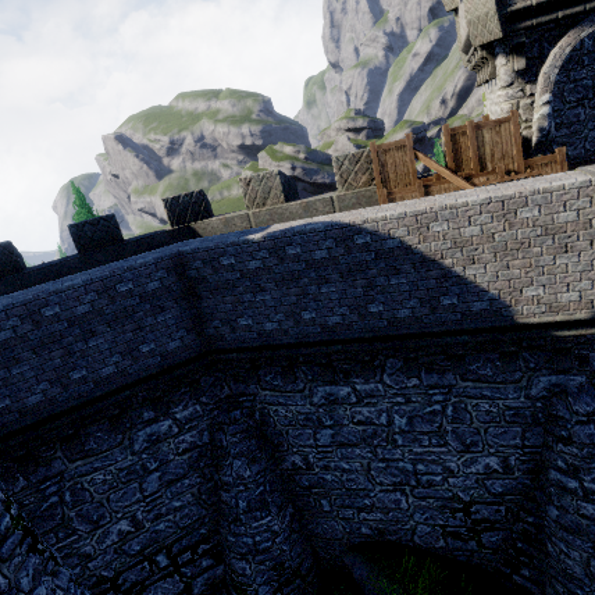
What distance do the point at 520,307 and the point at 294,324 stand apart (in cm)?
464

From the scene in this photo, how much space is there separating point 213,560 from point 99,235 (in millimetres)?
10064

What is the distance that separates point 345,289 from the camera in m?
9.40

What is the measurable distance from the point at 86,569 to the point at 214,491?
11.5 ft

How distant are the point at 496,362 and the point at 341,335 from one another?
338 cm

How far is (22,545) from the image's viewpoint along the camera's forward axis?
26.6ft

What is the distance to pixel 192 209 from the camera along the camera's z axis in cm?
1436

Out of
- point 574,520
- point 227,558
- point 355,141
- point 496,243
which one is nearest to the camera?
point 496,243

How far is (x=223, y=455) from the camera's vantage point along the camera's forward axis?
11.9 m

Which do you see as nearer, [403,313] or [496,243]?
[496,243]

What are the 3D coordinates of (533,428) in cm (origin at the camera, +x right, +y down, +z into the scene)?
(525, 292, 992)

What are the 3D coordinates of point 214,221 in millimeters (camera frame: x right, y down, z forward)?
(-2626, -2412, 14108)

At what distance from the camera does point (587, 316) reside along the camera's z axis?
819 cm

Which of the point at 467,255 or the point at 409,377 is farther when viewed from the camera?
the point at 409,377

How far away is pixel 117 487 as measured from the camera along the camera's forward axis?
11.1 meters

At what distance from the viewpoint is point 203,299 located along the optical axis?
413 inches

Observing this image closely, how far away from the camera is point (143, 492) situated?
11.4 metres

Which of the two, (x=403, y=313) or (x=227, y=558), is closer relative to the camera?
(x=403, y=313)

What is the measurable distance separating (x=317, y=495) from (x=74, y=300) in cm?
820

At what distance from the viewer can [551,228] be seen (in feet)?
25.8

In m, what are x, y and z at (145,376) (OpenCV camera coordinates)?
(-3.54, 1.82, 10.33)

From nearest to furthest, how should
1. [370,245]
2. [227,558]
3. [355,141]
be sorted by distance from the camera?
[370,245], [227,558], [355,141]

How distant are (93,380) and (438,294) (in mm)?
7640
